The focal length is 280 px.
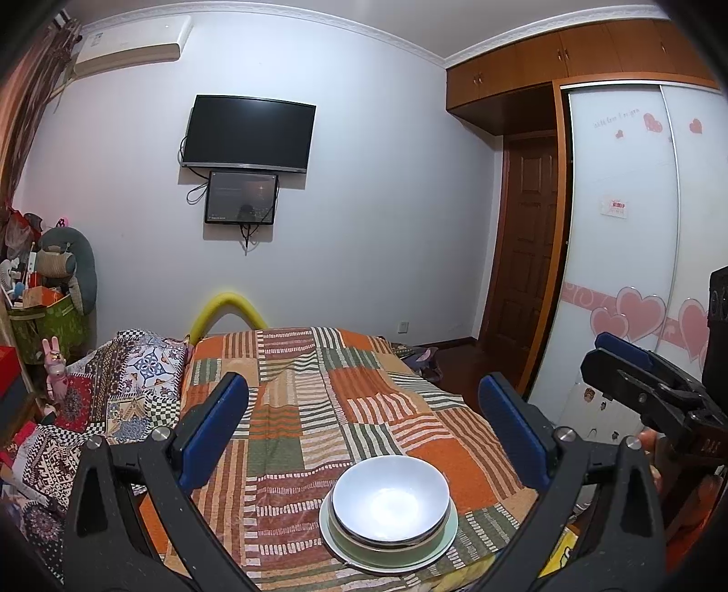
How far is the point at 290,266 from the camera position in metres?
1.653

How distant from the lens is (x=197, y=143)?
1152mm

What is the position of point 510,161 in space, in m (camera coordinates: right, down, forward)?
(1.329, -1.213, 2.096)

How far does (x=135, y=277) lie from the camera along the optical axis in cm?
121.0

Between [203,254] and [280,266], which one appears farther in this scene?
[280,266]

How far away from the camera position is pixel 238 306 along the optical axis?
1543 millimetres

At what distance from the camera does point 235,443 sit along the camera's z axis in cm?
45.4

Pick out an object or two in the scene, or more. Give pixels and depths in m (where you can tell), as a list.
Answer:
- white bowl [391, 500]: 0.299 m
- pale green plate [448, 537]
- wardrobe [637, 254]
- patterned pillow [136, 378]: 0.580 m

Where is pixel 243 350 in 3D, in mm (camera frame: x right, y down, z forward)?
(-407, 186, 862)

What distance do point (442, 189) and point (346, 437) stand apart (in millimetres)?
2007

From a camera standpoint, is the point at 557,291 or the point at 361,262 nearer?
the point at 557,291

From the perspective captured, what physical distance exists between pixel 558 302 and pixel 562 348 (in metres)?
0.250

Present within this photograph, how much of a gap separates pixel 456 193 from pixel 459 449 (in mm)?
2078

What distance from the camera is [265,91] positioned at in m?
1.280

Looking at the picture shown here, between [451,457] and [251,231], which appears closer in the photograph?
[451,457]

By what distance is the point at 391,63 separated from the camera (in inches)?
61.66

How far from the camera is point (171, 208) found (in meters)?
1.238

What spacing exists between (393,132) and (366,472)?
198.3cm
